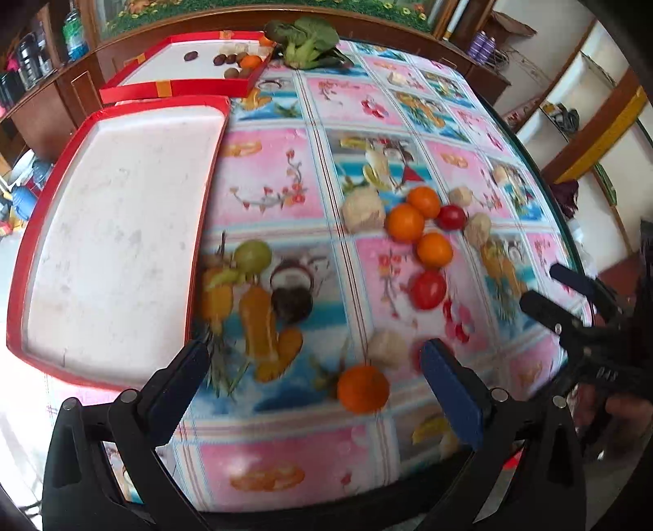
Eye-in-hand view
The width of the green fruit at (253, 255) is 3 cm.
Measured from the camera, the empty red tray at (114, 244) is 16 cm away.
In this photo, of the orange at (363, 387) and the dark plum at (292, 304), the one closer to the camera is the orange.
